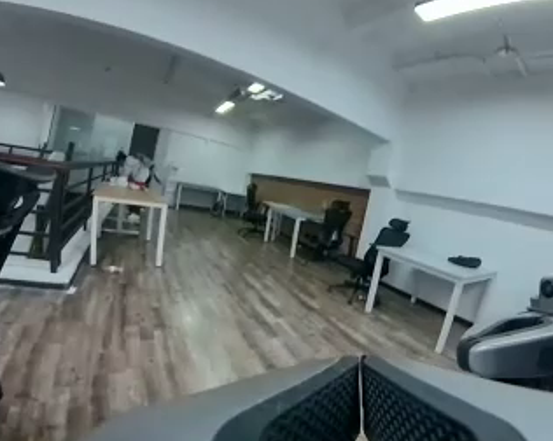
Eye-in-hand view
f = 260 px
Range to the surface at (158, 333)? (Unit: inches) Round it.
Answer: Around 72 in.
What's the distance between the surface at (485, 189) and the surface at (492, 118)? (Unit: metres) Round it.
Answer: Around 0.88 m.
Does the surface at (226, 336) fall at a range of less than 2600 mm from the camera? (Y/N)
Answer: Y.
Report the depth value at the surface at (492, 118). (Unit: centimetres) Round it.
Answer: Around 223 cm.
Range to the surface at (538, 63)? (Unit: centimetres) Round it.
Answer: Around 162 cm.
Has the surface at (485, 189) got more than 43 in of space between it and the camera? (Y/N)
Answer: Y.
